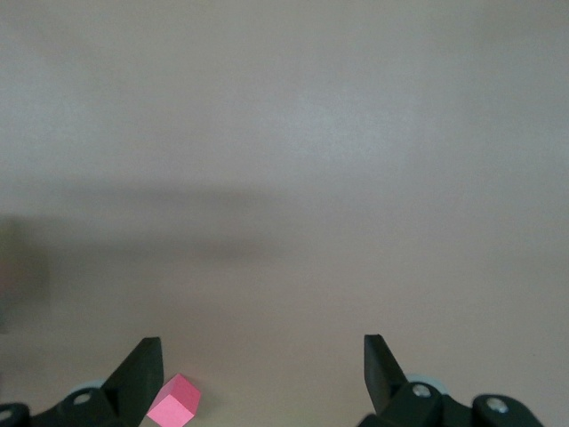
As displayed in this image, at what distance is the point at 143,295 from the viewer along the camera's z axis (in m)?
0.62

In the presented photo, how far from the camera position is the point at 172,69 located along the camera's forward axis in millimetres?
555

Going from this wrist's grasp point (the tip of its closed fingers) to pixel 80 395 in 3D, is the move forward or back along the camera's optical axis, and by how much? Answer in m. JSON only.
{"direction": "back", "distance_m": 0.062}

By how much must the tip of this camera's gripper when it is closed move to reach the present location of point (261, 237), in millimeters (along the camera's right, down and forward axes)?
(-32, -21, 442)

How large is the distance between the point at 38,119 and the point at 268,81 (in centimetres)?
38.5

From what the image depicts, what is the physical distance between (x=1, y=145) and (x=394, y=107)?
2.161 ft

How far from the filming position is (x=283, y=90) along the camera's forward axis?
56.4cm

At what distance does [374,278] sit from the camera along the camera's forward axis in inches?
24.53

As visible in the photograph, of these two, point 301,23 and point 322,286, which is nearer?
point 301,23

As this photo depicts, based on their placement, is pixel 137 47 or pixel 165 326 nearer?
pixel 137 47

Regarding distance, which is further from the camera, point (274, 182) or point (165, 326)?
point (165, 326)

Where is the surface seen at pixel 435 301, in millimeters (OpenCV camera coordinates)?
(275, 159, 633)

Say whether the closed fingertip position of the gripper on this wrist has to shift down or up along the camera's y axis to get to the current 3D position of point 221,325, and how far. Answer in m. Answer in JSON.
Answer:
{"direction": "down", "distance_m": 0.143}

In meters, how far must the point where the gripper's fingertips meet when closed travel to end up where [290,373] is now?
0.55

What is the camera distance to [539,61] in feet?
1.85

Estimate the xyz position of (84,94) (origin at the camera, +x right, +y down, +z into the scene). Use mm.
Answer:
(-330, -197, 558)

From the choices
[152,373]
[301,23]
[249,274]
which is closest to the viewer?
[152,373]

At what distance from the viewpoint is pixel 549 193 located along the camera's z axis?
0.60 m

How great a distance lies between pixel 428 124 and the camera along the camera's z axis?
579mm

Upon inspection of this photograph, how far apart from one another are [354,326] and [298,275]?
5.70 inches

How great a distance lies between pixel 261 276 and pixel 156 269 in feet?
0.62

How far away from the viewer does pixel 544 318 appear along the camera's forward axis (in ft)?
2.11

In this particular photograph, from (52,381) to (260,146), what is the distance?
1.934ft

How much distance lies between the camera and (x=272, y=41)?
551mm

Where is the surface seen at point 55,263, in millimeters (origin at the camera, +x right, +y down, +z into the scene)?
(-410, 87, 605)

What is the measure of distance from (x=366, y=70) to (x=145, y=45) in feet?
1.18

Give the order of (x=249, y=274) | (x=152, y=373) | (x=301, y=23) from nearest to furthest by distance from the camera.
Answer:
(x=152, y=373)
(x=301, y=23)
(x=249, y=274)
